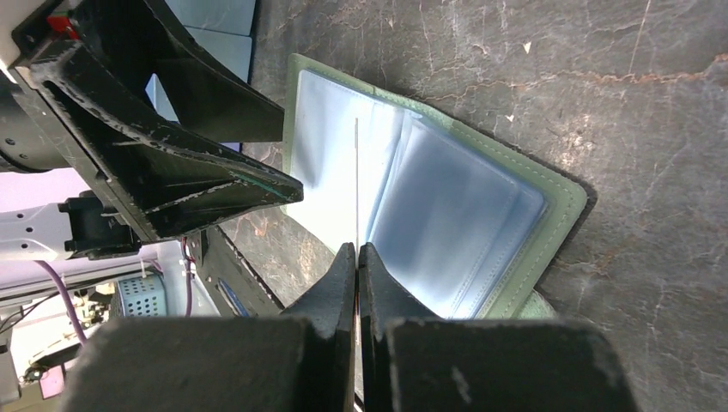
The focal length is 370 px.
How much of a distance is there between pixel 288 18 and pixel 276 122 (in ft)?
0.240

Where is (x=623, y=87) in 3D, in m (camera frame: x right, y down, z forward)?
(0.075, -0.034, 0.106)

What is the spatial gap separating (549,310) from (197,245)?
47.6cm

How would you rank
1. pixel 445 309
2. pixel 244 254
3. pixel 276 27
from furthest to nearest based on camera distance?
pixel 244 254
pixel 276 27
pixel 445 309

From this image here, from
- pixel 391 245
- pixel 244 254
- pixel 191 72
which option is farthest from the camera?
pixel 244 254

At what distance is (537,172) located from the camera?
5.03 inches

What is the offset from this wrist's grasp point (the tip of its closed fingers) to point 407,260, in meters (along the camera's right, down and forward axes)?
(0.023, 0.009, 0.029)

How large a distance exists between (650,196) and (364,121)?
4.83 inches

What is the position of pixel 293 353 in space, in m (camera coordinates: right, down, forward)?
(-0.006, 0.013, 0.033)

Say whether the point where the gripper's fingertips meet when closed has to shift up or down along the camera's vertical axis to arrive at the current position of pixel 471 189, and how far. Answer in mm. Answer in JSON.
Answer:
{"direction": "up", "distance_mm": 24}

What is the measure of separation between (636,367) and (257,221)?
29.4 centimetres

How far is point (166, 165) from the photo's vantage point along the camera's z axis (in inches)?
7.02

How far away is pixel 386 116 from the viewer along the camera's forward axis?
0.575 ft

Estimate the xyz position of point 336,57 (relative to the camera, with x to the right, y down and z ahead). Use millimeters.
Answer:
(-14, -86, 211)

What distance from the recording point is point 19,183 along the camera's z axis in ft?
2.140

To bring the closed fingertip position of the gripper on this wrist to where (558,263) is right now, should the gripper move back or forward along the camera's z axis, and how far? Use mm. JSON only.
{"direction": "back", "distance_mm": 22}

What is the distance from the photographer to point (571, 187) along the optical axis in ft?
0.394

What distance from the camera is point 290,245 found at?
29.4 centimetres

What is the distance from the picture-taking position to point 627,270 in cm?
11.1

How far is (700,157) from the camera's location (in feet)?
0.311

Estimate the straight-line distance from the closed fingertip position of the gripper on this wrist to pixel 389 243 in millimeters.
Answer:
41

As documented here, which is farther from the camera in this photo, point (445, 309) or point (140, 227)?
point (140, 227)

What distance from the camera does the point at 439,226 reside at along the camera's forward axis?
16.0 centimetres

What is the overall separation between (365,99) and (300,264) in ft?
0.490

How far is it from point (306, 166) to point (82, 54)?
120 mm

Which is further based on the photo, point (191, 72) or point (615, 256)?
point (191, 72)

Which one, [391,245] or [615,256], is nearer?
[615,256]
